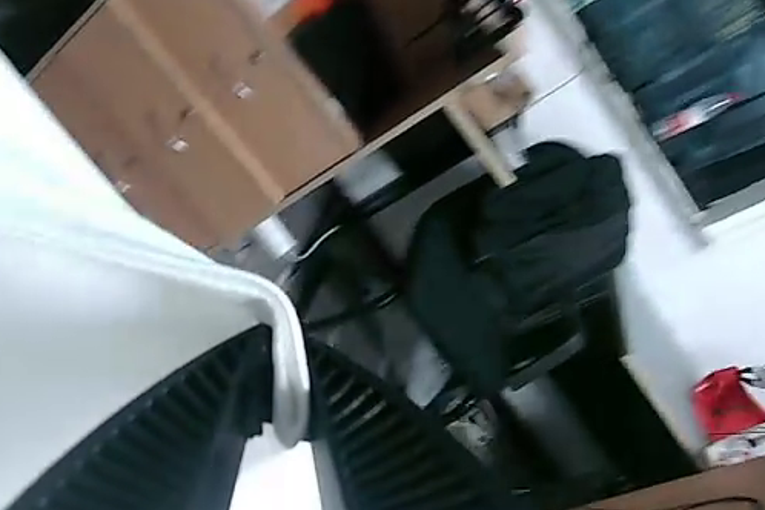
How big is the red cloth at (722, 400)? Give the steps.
Physical size: about 21.0 cm
Endpoints: (706, 376), (743, 431)
Apparent size = sqrt((743 - 706)^2 + (431 - 376)^2) = 66 px
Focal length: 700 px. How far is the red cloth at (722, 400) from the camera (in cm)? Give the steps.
Depth = focal length * physical size / apparent size = 700 * 21.0 / 66 = 222.7 cm
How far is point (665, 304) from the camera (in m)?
2.498
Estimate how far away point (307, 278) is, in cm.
215.5
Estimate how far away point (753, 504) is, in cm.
158.8
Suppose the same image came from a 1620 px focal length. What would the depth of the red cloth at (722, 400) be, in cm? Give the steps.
Depth = focal length * physical size / apparent size = 1620 * 21.0 / 66 = 515.5 cm
